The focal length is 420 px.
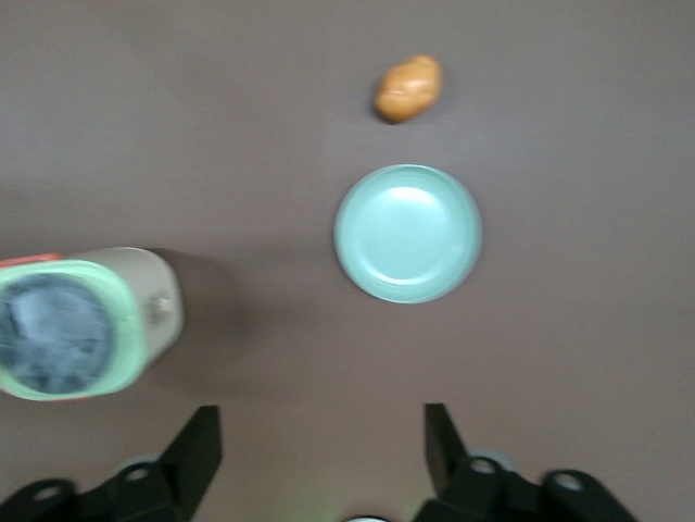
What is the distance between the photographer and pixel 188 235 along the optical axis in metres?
0.62

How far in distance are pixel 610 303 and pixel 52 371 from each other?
2.496 ft

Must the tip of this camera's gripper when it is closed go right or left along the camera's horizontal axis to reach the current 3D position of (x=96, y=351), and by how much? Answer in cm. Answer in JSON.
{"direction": "left", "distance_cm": 28.3}

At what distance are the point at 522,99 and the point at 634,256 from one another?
29.1cm

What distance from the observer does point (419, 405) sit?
667mm

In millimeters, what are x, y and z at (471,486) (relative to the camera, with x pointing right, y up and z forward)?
(26, -50, 92)

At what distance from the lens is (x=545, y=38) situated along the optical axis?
575 millimetres

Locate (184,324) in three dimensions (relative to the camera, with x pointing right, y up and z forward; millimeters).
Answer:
(-260, -97, 644)

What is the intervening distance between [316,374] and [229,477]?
0.23 m

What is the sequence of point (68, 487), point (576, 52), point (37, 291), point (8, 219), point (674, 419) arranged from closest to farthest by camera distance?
1. point (68, 487)
2. point (37, 291)
3. point (576, 52)
4. point (8, 219)
5. point (674, 419)

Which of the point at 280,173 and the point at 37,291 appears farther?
the point at 280,173

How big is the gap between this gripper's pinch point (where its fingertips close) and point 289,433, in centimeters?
57.4

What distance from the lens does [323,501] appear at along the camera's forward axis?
0.70 meters

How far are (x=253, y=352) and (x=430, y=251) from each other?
1.028ft

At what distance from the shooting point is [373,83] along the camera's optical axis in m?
0.58

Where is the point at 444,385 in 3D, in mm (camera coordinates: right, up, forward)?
(146, -195, 662)

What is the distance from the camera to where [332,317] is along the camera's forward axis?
64.3 cm

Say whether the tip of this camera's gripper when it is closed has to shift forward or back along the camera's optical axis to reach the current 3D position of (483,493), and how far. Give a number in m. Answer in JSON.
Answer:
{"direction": "back", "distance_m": 0.065}

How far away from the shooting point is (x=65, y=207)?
2.014ft

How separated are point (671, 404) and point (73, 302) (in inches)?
34.25

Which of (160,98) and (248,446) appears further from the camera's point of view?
(248,446)

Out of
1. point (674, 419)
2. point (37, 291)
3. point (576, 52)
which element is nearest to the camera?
point (37, 291)

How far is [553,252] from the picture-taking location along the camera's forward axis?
626mm

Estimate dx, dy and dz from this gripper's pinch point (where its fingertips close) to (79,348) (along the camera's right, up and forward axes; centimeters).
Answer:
(-30.0, -4.5, 31.6)

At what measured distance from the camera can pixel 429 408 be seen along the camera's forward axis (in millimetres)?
142

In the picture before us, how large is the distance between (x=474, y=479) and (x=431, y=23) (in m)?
0.61

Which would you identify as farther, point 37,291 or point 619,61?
point 619,61
